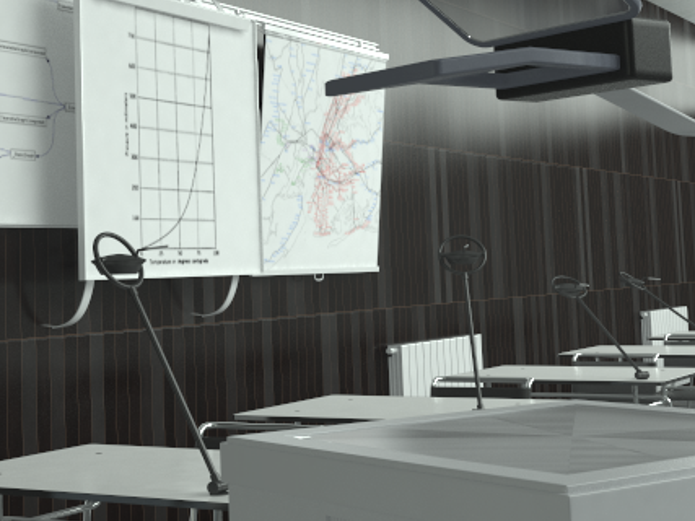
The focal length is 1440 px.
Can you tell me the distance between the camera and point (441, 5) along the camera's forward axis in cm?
162

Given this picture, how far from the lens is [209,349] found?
6066mm

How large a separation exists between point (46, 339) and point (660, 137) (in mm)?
8039

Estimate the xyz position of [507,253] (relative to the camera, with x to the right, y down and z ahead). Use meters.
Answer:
(0.98, -0.05, 9.03)

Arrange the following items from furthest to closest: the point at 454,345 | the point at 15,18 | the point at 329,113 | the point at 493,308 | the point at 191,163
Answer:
1. the point at 493,308
2. the point at 454,345
3. the point at 329,113
4. the point at 191,163
5. the point at 15,18

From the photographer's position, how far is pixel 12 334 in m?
4.98

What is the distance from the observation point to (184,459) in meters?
3.53

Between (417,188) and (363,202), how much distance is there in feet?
2.79

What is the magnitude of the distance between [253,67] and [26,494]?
3.22 m

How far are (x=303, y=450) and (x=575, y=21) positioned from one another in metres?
0.53

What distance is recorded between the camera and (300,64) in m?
6.52

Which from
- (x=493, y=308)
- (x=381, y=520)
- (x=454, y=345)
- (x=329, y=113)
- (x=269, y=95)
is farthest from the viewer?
(x=493, y=308)

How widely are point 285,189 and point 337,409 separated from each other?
1.97 meters

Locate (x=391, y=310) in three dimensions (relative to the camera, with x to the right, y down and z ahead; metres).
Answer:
(0.23, 0.25, 7.59)

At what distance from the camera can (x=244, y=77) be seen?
19.6 ft

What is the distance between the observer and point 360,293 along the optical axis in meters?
7.29

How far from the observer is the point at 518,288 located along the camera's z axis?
30.1ft

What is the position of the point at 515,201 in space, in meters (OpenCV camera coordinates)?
(1.06, -0.38, 9.20)

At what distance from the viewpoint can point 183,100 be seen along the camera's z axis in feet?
18.2

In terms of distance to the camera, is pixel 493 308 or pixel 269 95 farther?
pixel 493 308

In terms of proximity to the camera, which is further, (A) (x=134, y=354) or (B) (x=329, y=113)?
(B) (x=329, y=113)

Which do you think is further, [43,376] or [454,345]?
[454,345]

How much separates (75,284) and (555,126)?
210 inches
